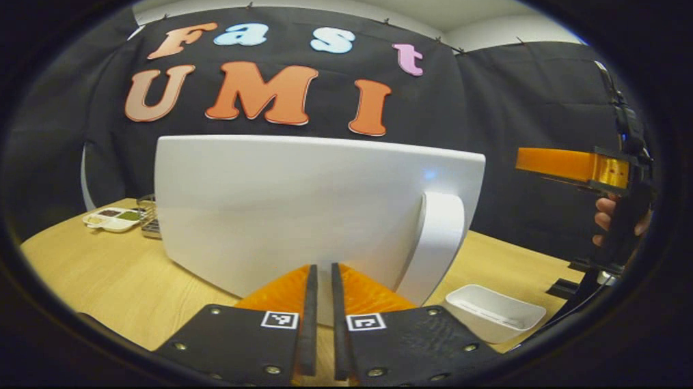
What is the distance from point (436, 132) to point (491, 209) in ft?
1.70

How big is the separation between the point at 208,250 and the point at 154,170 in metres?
0.73

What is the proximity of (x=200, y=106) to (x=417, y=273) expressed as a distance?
0.85 m

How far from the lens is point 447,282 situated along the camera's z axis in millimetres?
331

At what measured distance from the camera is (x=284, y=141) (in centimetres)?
15.2

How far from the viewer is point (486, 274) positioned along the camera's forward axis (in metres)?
0.35

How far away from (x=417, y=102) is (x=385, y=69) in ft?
0.79

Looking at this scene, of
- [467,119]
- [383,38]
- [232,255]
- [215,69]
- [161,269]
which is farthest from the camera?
[467,119]

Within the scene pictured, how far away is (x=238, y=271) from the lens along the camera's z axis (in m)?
0.19

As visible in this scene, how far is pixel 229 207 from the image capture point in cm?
17.6

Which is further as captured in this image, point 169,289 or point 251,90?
point 251,90

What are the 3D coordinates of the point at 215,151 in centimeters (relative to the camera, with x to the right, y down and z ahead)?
(-11.9, -4.3, 17.0)

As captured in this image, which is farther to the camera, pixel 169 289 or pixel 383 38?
pixel 383 38

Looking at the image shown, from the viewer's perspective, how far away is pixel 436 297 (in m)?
0.28

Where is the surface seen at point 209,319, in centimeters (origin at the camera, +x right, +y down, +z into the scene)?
(-5.2, 5.9, 6.0)

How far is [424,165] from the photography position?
0.14 m

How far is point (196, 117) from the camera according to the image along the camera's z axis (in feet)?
1.98

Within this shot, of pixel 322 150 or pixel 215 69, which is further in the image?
pixel 215 69

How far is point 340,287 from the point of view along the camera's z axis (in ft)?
0.38

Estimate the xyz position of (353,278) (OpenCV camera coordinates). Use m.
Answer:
(0.006, 0.061, 0.130)

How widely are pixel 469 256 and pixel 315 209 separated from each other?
18.50 inches

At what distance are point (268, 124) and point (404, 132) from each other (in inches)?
23.63

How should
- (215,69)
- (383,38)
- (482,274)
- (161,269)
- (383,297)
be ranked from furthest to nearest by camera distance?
1. (383,38)
2. (215,69)
3. (482,274)
4. (161,269)
5. (383,297)
